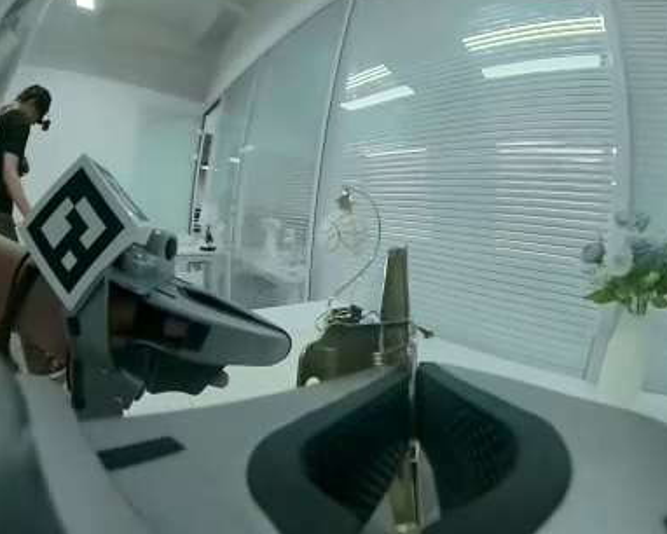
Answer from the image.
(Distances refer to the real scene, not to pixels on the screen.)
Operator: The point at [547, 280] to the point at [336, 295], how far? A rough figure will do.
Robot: 30 inches or so.
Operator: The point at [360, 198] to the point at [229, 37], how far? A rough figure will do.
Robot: 148 inches or so.
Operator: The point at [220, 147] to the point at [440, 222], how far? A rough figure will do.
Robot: 108 inches or so.
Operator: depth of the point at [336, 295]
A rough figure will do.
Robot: It's about 42 inches away.
